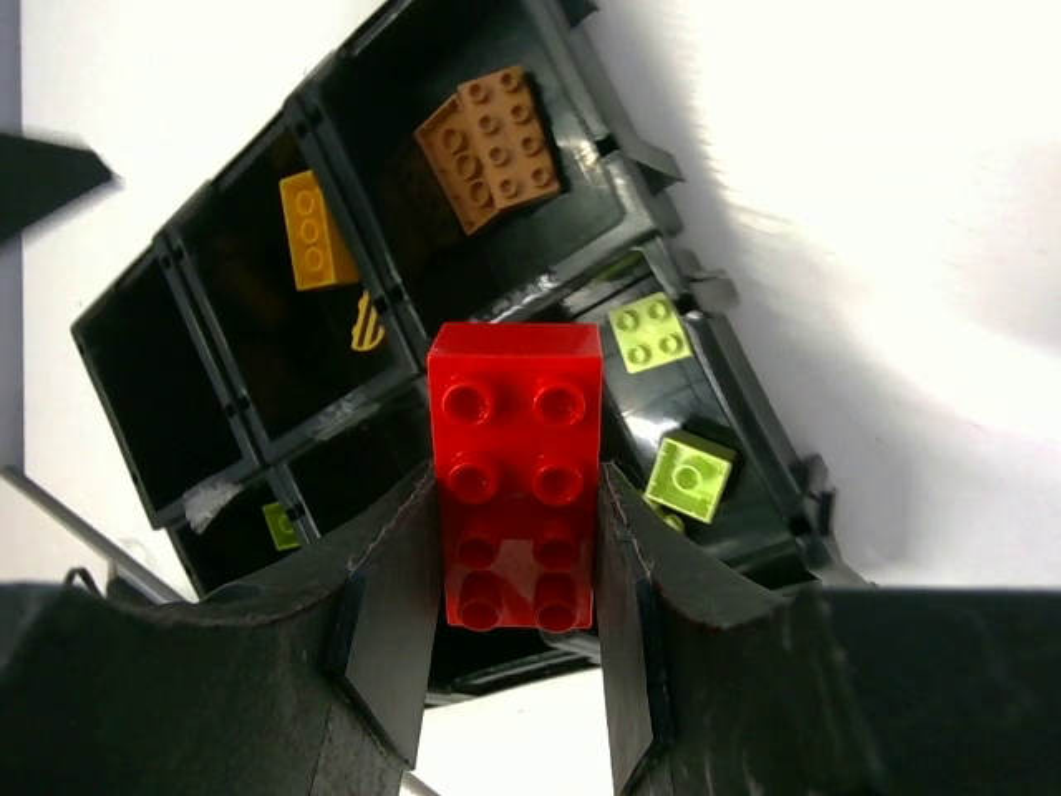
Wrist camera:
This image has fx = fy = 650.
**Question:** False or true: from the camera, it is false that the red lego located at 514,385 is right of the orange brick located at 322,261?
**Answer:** false

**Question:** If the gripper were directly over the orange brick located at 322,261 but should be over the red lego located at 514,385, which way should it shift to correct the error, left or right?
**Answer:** right

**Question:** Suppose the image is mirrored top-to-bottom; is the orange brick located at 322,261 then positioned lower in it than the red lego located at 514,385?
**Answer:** yes

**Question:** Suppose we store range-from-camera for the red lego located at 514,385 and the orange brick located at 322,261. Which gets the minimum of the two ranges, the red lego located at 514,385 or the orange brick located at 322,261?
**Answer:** the red lego

